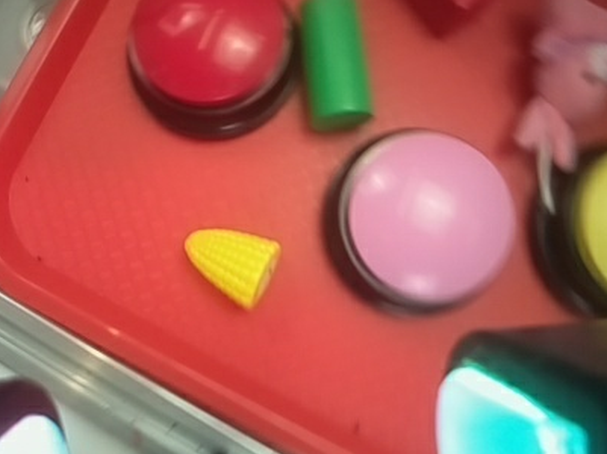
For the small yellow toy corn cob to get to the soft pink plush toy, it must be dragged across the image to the right.
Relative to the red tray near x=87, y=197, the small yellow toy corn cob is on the right in the image.
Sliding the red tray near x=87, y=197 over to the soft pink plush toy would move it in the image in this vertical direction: up.
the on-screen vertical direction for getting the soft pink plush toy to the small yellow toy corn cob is down
